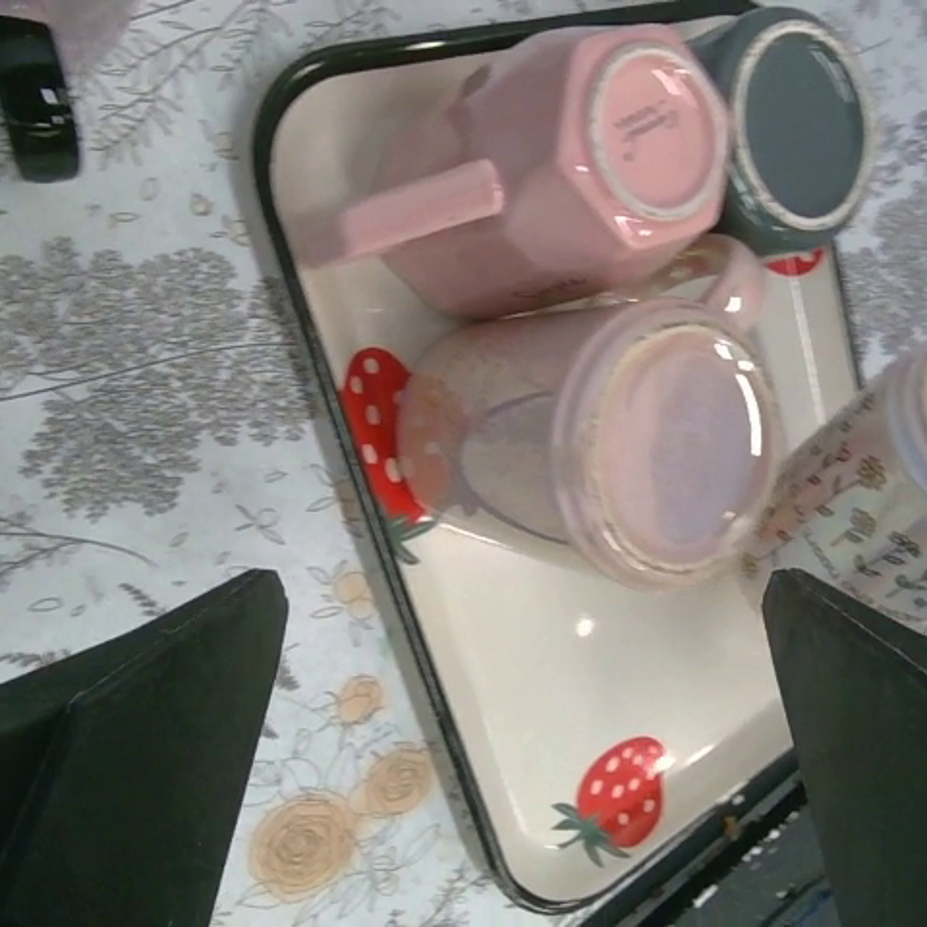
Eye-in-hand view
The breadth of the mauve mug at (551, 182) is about 7 centimetres.
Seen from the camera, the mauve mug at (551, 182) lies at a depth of 22 centimetres.
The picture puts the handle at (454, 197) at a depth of 23 centimetres.
